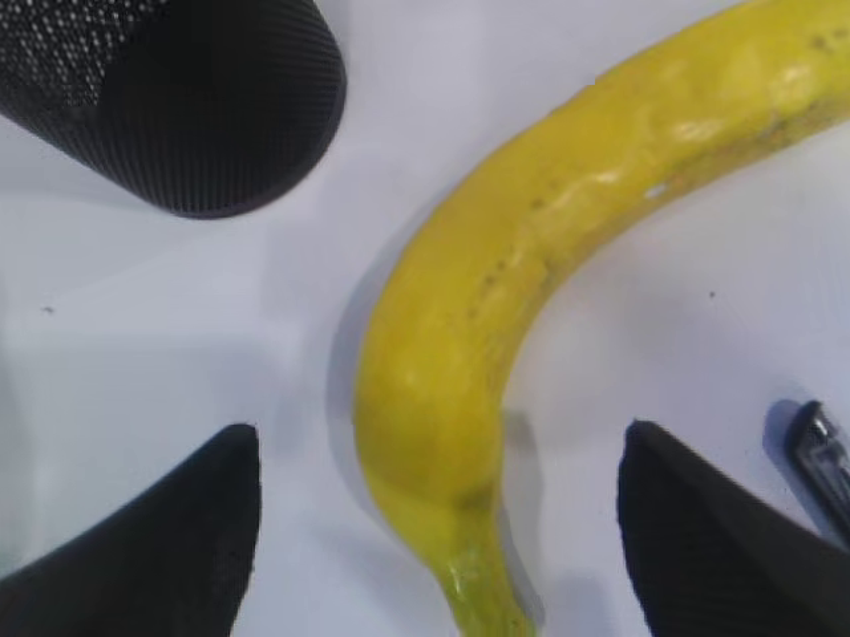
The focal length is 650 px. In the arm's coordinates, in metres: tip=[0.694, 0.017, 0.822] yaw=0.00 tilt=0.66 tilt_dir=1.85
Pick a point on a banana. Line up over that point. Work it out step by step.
Banana: pixel (753, 78)
Spot straight below the gripper: (452, 470)
Offset right in the picture ≈ 0.065 m
Offset up in the picture ≈ 0.081 m
Picture right, in the arm's axes = (cos(yaw), sin(yaw)) = (cos(0.00), sin(0.00)) = (1.000, 0.000)
Picture up, in the arm's axes = (-sin(yaw), cos(yaw)) = (0.000, 1.000)
Move = offset right × picture right + offset up × picture up = 0.065 × (1.000, 0.000) + 0.081 × (0.000, 1.000) = (0.065, 0.081) m
New position = tip + move = (0.694, 0.017) + (0.065, 0.081) = (0.759, 0.098) m
Distance to move = √(0.065² + 0.081²) = 0.104 m
Lined up before the move (within 0.02 m)? 0.104 ≥ 0.02, so no
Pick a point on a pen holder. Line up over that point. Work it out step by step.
Pen holder: pixel (199, 102)
Spot straight below the gripper: (452, 470)
Offset right in the picture ≈ -0.053 m
Offset up in the picture ≈ 0.079 m
Picture right, in the arm's axes = (cos(yaw), sin(yaw)) = (cos(0.00), sin(0.00)) = (1.000, 0.000)
Picture up, in the arm's axes = (-sin(yaw), cos(yaw)) = (0.000, 1.000)
Move = offset right × picture right + offset up × picture up = -0.053 × (1.000, 0.000) + 0.079 × (0.000, 1.000) = (-0.053, 0.079) m
New position = tip + move = (0.694, 0.017) + (-0.053, 0.079) = (0.641, 0.096) m
Distance to move = √((-0.053)² + 0.079²) = 0.095 m
Lined up before the move (within 0.02 m)? 0.095 ≥ 0.02, so no
